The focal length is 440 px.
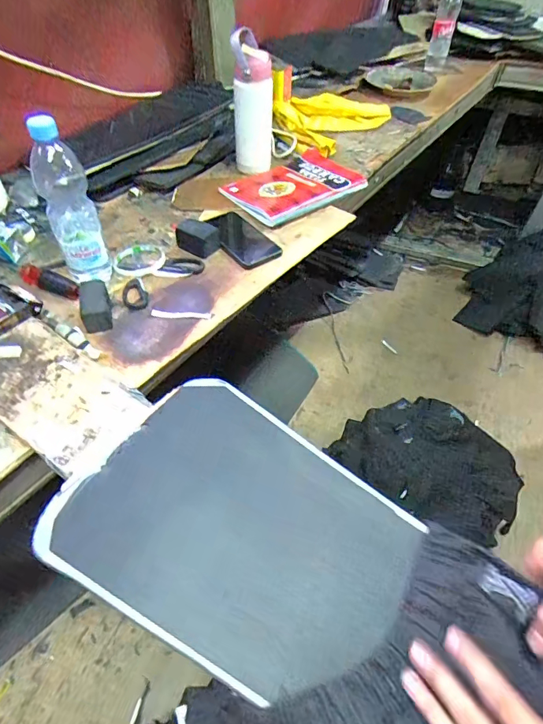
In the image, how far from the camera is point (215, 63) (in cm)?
109.3

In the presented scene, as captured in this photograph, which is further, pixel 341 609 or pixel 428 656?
pixel 341 609

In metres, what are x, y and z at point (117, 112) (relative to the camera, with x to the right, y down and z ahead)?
(-0.337, -0.546, 0.954)

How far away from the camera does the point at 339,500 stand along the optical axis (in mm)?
454

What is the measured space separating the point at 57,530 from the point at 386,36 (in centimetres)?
185.2

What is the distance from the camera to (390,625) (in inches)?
14.79

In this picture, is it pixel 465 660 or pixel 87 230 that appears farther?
pixel 87 230

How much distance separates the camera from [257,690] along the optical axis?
353 millimetres

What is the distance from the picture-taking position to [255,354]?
4.877ft

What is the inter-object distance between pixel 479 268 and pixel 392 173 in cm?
97.3

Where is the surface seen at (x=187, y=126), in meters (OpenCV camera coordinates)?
(-0.174, -0.488, 0.903)

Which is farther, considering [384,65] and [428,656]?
[384,65]

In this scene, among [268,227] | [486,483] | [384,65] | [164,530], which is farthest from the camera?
[384,65]

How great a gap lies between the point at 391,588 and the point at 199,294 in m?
0.465

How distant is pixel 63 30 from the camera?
3.156ft

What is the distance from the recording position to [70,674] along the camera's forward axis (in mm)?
1018

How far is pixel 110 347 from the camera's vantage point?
600 mm

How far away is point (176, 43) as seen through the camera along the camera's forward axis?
3.451ft

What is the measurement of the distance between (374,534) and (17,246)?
2.273 feet

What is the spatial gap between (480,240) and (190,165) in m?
1.575

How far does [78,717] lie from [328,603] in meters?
0.946

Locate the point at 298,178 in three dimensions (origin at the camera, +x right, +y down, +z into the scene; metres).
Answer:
(0.055, -0.369, 0.872)

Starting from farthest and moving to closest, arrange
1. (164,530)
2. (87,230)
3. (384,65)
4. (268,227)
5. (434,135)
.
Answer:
(384,65), (434,135), (268,227), (87,230), (164,530)
